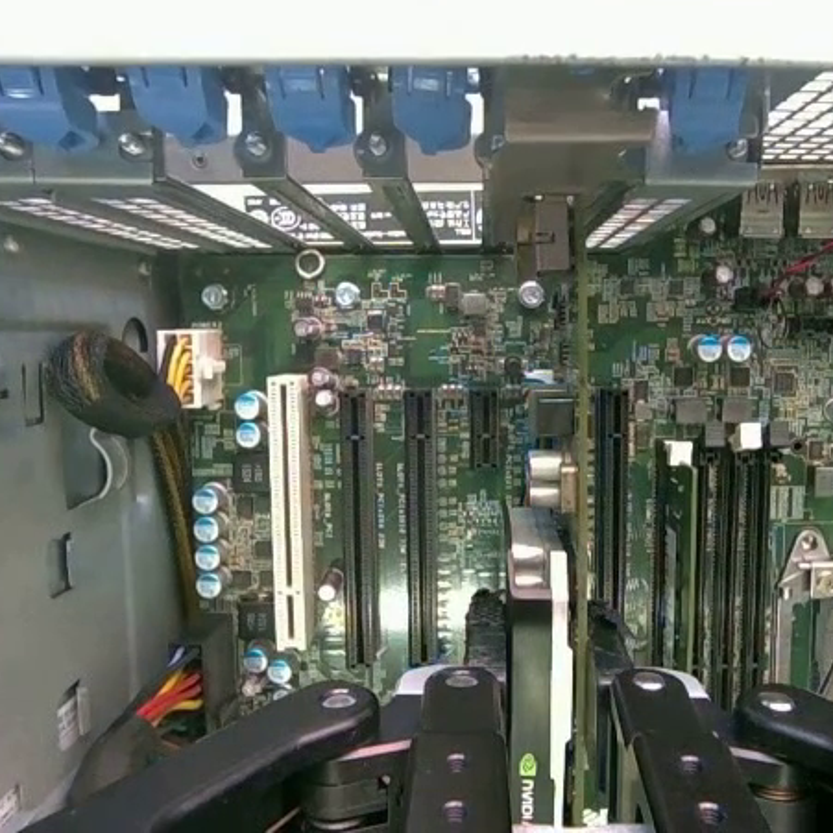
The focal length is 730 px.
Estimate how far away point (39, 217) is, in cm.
15.1
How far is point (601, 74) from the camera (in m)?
0.117
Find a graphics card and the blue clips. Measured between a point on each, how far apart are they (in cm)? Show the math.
Graphics card: at (540, 595), depth ≈ 13.8 cm
Blue clips: at (313, 104), depth ≈ 10.9 cm
Offset in the image plane ≈ 8.9 cm
Depth offset = 13.8 − 10.9 = 2.9 cm
Straight-line distance = √(offset in the image plane² + depth offset²) = √(8.9² + 2.9²) = 9.4 cm
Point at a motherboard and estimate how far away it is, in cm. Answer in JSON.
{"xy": [802, 344], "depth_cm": 23.6}
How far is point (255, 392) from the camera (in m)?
0.229
